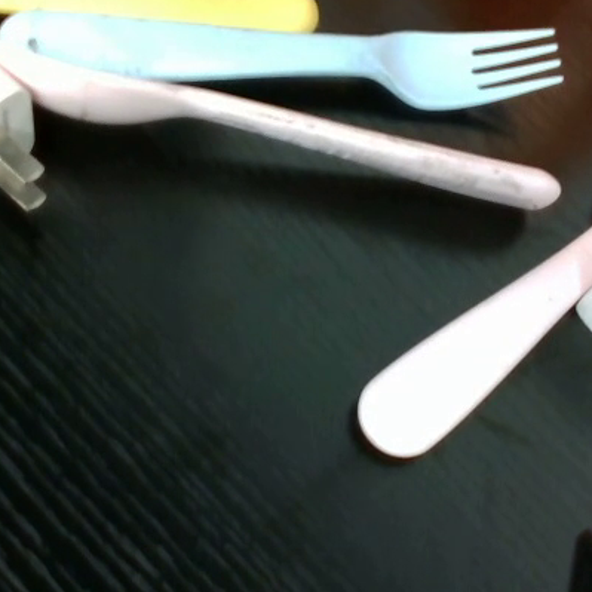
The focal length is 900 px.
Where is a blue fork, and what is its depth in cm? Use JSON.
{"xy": [436, 70], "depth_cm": 27.2}
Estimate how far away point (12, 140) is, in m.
0.219
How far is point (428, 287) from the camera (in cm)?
24.4
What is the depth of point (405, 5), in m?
0.287
